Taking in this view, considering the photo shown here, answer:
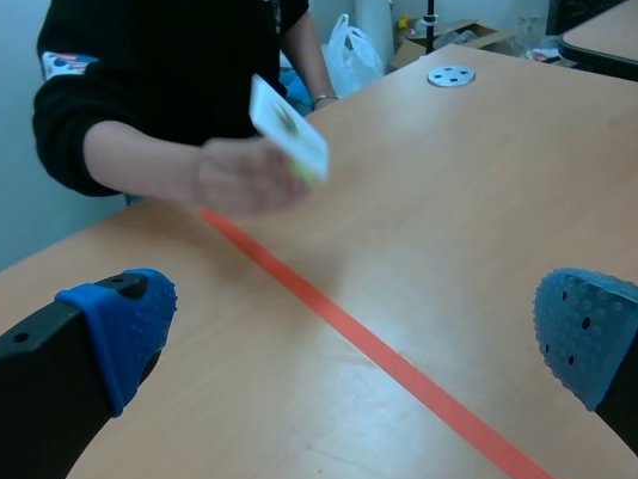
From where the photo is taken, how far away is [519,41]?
2.395m

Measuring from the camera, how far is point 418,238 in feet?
1.614

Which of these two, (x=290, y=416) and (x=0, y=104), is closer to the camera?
(x=290, y=416)

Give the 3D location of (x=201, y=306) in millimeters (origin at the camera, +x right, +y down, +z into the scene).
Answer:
(-116, 66, 461)

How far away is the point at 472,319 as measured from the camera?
0.402 m

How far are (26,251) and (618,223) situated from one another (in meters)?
1.029

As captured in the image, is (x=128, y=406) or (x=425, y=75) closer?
(x=128, y=406)

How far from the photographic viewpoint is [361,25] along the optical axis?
7.952ft

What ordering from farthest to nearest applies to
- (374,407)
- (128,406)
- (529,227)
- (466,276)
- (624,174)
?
1. (624,174)
2. (529,227)
3. (466,276)
4. (128,406)
5. (374,407)

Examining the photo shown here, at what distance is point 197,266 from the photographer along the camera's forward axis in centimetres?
50.7

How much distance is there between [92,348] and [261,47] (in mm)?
850

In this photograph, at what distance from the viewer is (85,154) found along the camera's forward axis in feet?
1.734

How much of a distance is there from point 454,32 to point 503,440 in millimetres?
2368

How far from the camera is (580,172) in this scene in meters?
0.538

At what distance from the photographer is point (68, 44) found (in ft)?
2.005

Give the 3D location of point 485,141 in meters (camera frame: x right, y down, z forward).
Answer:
(0.217, -0.127, 0.619)

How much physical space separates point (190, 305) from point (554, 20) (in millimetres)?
2536
